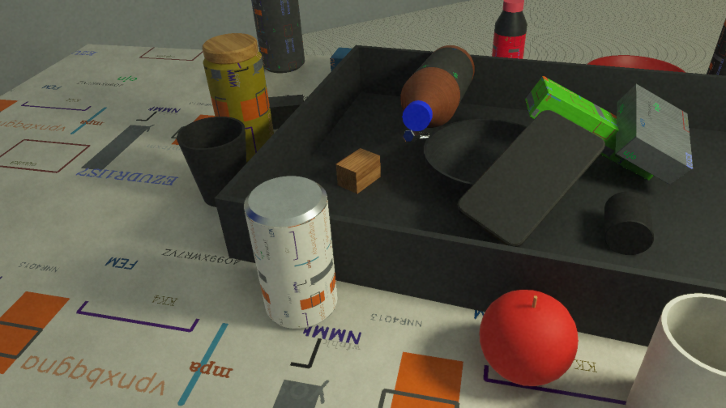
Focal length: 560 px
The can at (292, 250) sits 16.9 inches from the camera.
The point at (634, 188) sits 24.7 inches from the camera.
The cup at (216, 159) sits 23.3 inches from the camera.
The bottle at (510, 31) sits 32.9 inches from the camera.
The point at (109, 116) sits 32.9 inches from the camera.
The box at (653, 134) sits 22.7 inches from the camera.
